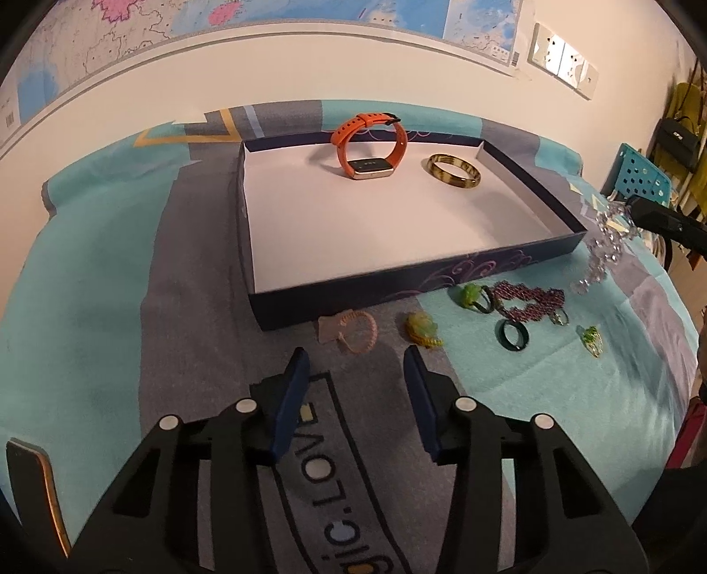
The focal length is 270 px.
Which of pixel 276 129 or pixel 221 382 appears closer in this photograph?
pixel 221 382

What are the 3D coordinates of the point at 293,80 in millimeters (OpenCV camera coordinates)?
(-76, -247, 254)

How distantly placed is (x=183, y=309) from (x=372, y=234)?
0.134m

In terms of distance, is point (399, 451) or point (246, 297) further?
point (246, 297)

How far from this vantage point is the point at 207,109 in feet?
0.797

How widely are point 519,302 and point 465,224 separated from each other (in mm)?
80

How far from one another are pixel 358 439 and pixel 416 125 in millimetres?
370

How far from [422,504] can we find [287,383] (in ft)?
0.269

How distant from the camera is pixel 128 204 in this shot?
0.645 feet

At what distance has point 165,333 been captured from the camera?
124 millimetres

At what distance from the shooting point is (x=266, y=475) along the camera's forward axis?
0.090m

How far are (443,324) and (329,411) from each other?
0.080 m

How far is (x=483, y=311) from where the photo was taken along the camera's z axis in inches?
6.10

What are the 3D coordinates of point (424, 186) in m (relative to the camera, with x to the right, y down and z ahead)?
(0.065, -0.093, 0.240)

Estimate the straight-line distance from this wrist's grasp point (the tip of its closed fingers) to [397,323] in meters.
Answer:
0.032

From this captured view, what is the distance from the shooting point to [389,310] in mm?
152

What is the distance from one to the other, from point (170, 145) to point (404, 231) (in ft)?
0.962

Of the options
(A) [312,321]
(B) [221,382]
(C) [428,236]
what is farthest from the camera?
(C) [428,236]

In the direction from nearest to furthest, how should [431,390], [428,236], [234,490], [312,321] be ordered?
[234,490], [431,390], [312,321], [428,236]

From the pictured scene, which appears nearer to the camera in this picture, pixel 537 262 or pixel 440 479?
pixel 440 479

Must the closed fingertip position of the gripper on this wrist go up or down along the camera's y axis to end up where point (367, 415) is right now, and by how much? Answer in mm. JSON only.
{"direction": "down", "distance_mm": 25}

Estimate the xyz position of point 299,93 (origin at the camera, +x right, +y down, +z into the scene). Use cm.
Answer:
(-6.9, -23.6, 27.0)

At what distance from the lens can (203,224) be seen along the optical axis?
0.178 m

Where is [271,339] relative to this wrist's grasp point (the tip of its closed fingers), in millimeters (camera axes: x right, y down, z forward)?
(-43, -7, 2)

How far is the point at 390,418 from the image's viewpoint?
0.377ft

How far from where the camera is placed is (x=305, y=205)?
202 millimetres

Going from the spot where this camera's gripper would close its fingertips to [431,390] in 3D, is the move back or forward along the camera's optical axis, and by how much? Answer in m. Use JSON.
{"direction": "back", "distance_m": 0.044}
